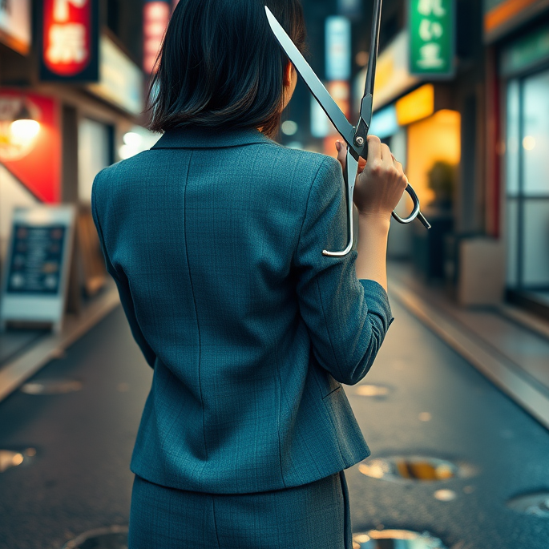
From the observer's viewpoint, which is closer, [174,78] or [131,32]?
[174,78]

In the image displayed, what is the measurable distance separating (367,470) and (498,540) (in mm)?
1099

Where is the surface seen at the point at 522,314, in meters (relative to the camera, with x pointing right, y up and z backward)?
(2.95, -0.47, -10.43)

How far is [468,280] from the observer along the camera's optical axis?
445 inches

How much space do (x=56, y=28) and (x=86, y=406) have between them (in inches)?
219

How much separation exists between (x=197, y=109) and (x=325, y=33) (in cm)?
2536

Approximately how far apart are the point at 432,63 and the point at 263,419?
10.8 m

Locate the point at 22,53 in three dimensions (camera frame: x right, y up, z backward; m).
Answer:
(-2.87, 2.52, -9.84)

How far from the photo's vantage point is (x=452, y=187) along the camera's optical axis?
1519cm

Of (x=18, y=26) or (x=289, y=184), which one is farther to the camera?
(x=18, y=26)

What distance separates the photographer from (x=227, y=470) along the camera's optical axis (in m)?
1.42

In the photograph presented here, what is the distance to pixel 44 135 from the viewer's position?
11693 millimetres

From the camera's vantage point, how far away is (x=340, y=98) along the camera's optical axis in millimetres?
25207

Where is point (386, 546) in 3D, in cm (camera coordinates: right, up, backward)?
(48, -116, -376)

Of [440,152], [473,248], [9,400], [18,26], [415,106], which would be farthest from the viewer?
[440,152]

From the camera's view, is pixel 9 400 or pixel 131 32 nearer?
pixel 9 400

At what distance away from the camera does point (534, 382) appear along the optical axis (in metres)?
6.86

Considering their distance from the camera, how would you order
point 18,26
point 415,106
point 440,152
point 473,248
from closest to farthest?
point 18,26 < point 473,248 < point 415,106 < point 440,152

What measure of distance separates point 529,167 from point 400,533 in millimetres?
7943

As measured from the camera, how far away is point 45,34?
32.6 feet

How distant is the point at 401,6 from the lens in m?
18.2

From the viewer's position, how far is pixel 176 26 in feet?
4.80

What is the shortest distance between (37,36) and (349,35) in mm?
16899
